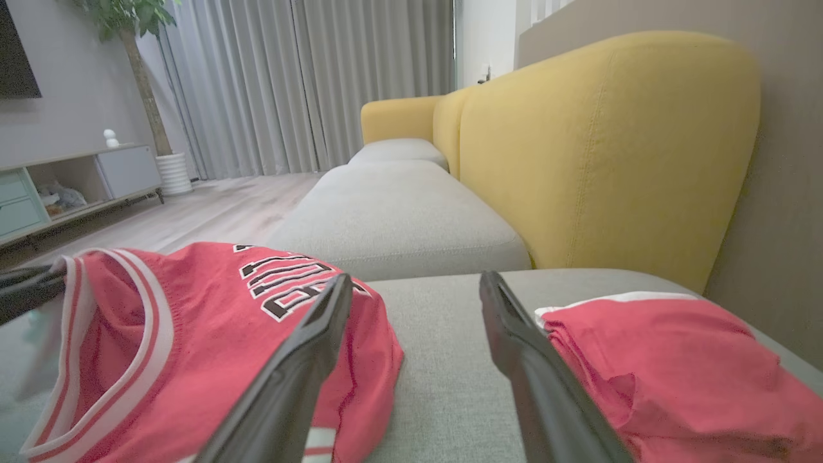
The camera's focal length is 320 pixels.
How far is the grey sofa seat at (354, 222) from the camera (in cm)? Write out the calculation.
Real size ~ 50.6 cm
Endpoints: (277, 228), (494, 212)
Size in the image = sqrt((494 - 277)**2 + (228 - 212)**2) = 218 px
Depth = focal length * real size / size in the image = 320 * 50.6 / 218 = 74.3 cm
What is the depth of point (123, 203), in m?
2.599
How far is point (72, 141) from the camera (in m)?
2.164
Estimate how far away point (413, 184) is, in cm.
98.6
